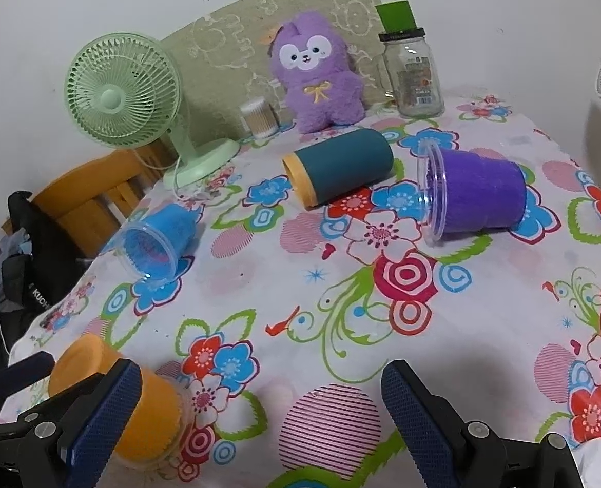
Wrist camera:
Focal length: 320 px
Which is closest to the camera between point (x=97, y=354) and point (x=465, y=313)?
point (x=97, y=354)
Estimate the real-world distance between point (x=218, y=440) and point (x=480, y=323).
I get 17.8 centimetres.
If I'm looking through this camera, how far away is point (x=480, y=323)?
16.9 centimetres from the camera.
depth from camera for point (x=0, y=297)
Point (x=0, y=297) sits about 76.6 centimetres away.
